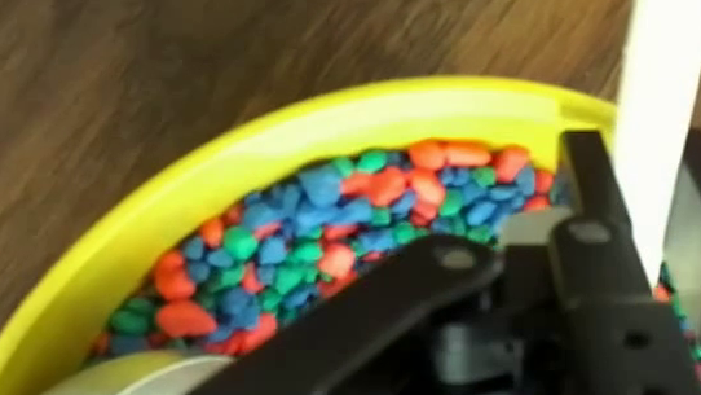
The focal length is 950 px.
**Question:** For the cereal at 348,207 and point 230,93, which is farther from the camera?
1: point 230,93 2: the cereal at 348,207
**Answer:** 1

**Question:** For point 599,373 and point 524,56, which is farther from the camera?
1: point 599,373 2: point 524,56
**Answer:** 2

**Question:** For point 683,259 and point 89,336, which is farther from the camera?
1: point 683,259 2: point 89,336
**Answer:** 2

**Question:** Checking: how far is point 7,172 from my camera right now?
1: 210 cm 2: 99 cm 3: 22 cm 4: 46 cm
**Answer:** 3

**Question:** Tell me the distance between the camera and point 272,246.
1: 7 cm 2: 11 cm 3: 19 cm 4: 31 cm
**Answer:** 3

